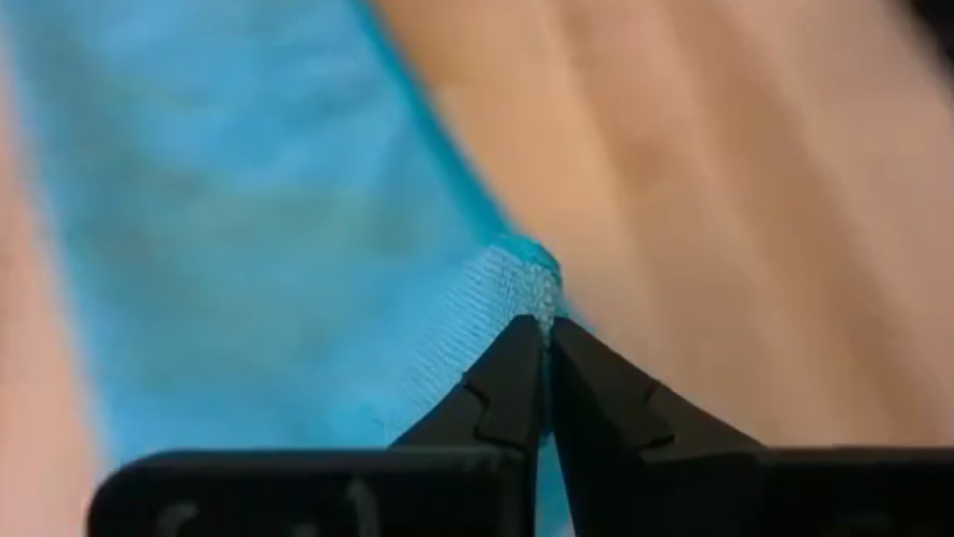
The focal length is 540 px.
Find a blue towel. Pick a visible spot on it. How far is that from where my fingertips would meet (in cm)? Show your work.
Where the fingertips would meet: pixel (543, 338), depth ~ 11.0 cm
Blue towel: pixel (300, 267), depth ~ 19.1 cm
Forward = object depth - fingertip depth = 19.1 - 11.0 = 8.1 cm
Right of the fingertips ~ -7.9 cm
Down from the fingertips ~ -1.1 cm
Total distance = sqrt(forward**2 + right**2 + down**2) = sqrt(8.1**2 + (-7.9)**2 + (-1.1)**2) = 11.4 cm
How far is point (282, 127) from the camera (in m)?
0.21
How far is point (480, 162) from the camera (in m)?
0.20
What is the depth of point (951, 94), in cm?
20.4
